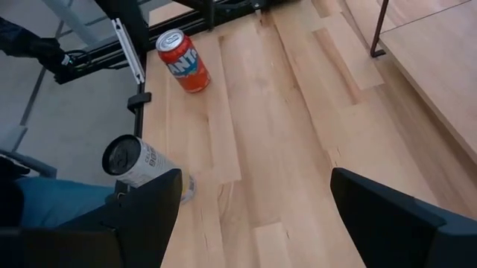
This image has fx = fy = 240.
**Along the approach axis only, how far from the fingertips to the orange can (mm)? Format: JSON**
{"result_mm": 361}

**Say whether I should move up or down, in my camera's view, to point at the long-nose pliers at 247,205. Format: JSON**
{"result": null}

